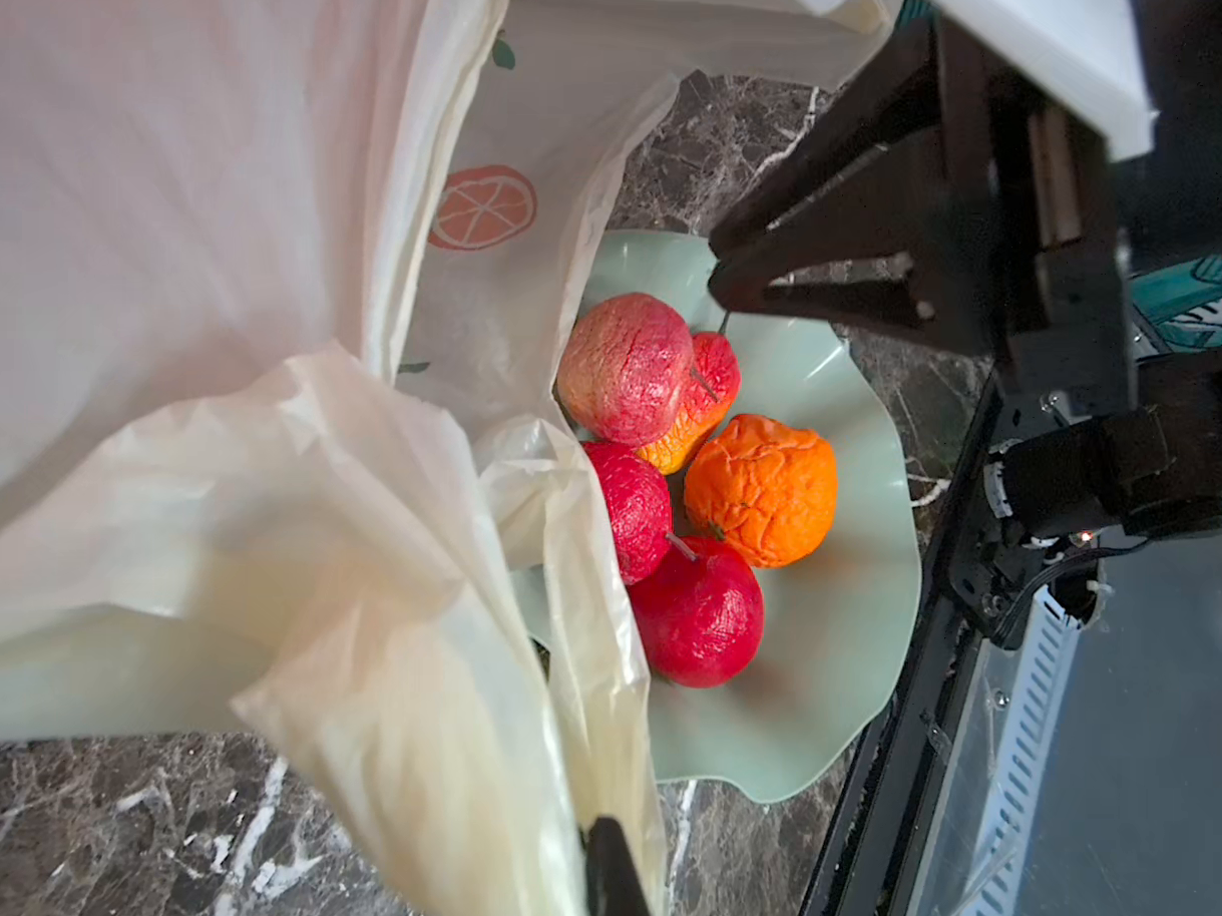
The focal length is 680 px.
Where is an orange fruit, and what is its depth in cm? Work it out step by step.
Location: (760, 480)
Edge pixels: (706, 444), (828, 530)
Apparent span = √((828 - 706)² + (530 - 444)²) = 149 px
Real span ≈ 6.4 cm
Distance = focal length · real span / apparent span = 680 · 6.4 / 149 = 29.2 cm
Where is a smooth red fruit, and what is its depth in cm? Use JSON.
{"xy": [700, 601], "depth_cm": 26.9}
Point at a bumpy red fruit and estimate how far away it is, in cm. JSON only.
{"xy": [627, 355], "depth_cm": 25.7}
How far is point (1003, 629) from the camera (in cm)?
41.6
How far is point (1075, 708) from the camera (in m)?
0.438
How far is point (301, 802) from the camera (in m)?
0.239
